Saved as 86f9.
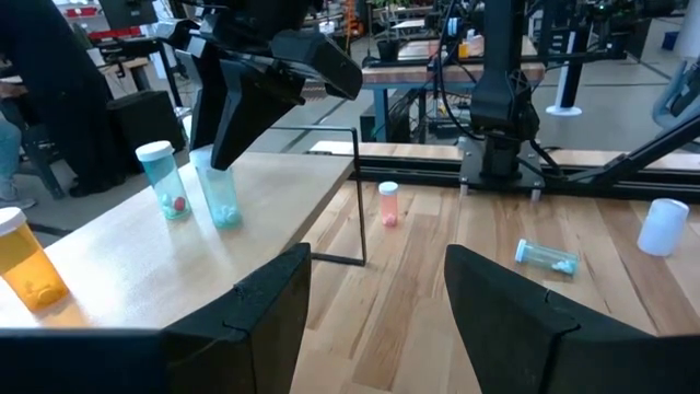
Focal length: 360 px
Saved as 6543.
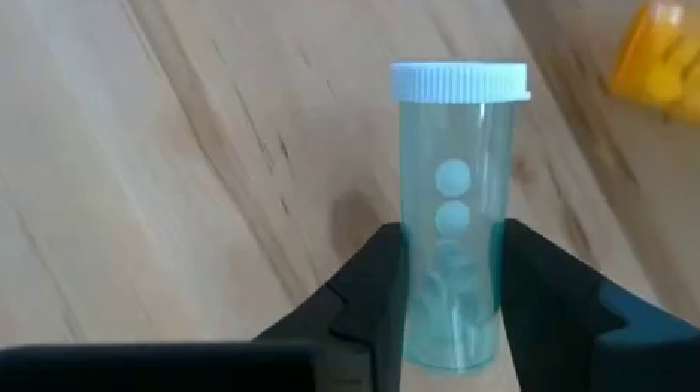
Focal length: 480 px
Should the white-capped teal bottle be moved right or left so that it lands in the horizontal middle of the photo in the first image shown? right
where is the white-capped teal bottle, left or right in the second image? right
